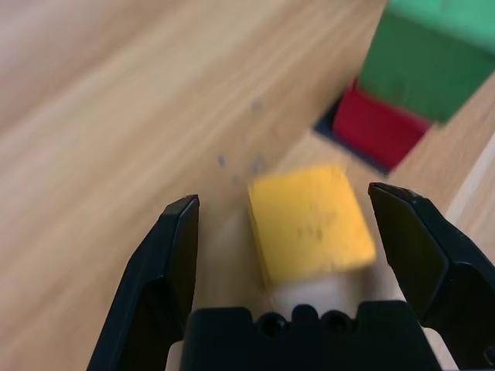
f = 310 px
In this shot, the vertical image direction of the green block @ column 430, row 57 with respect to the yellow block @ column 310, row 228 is up.
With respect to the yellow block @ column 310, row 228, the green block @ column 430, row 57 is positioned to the right in the frame.
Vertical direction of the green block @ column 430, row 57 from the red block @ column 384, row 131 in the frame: up
